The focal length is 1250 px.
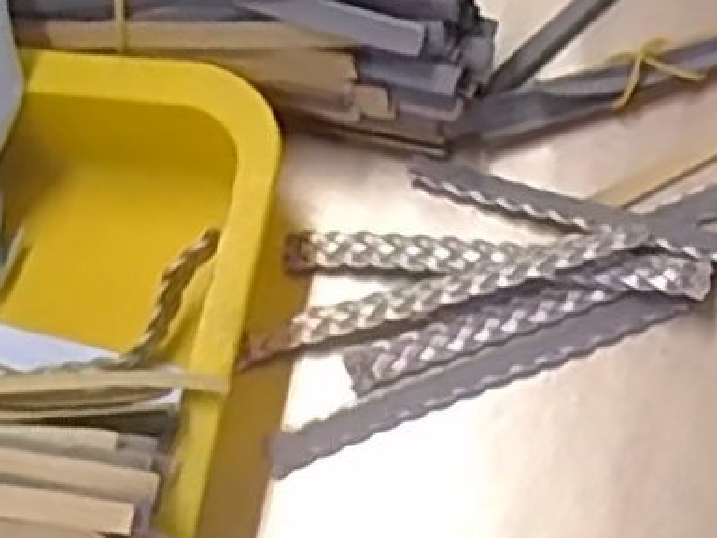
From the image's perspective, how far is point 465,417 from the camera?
39.3 centimetres

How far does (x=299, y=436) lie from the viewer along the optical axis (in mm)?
392

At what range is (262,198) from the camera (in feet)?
1.276

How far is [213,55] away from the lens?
0.426m

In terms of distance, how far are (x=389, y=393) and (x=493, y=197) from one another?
77 mm

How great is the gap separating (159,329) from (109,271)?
0.042m

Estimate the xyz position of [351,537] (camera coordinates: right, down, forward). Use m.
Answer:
(-0.002, 0.082, 0.380)

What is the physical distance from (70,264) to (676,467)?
0.215m

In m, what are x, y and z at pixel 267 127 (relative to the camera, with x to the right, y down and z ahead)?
(-0.028, -0.044, 0.404)

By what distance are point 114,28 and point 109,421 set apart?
146 mm

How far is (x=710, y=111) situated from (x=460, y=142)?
87 mm

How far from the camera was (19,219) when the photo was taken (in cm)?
44.6

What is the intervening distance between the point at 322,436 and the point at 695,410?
0.118m

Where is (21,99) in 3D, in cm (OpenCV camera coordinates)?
(-10.9, -5.4, 42.6)

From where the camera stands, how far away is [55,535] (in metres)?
0.325

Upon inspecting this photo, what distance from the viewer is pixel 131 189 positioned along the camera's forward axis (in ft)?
1.449

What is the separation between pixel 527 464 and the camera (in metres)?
0.384

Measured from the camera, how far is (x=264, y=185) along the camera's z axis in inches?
15.41
